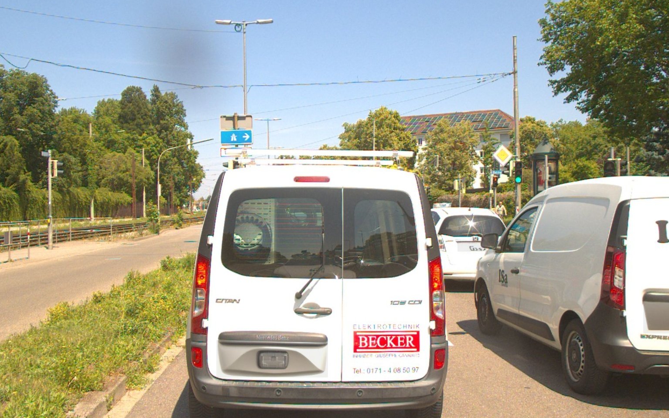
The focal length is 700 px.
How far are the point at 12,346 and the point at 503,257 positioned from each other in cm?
533

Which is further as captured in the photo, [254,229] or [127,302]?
[127,302]

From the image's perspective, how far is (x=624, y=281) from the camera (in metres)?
5.55

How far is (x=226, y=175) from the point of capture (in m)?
4.38

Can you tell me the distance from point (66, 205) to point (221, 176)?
2709 inches

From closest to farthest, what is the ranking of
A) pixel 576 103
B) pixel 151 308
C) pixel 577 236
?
pixel 577 236
pixel 151 308
pixel 576 103

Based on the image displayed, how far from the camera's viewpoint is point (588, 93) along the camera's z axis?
46241 millimetres

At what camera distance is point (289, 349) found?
428cm

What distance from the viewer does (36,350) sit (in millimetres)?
6326

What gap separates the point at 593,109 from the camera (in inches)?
1858

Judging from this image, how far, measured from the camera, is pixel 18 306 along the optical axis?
10.9 m

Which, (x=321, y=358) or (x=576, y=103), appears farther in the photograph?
(x=576, y=103)

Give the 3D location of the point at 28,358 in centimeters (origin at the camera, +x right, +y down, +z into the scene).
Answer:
(-269, 125, 611)

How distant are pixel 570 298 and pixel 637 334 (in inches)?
35.9

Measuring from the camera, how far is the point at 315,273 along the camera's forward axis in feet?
14.3

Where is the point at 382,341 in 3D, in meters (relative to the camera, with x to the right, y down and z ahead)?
(0.30, 0.78, 4.40)

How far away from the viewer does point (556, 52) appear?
40867mm

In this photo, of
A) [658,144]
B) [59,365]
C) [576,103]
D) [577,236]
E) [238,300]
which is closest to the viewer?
[238,300]

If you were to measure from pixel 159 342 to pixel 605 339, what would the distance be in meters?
4.31

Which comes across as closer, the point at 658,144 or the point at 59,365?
the point at 59,365

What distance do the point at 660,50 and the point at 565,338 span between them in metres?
37.7

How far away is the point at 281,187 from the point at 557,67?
39745 millimetres

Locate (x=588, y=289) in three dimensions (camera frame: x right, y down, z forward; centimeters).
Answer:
(212, 64, 594)
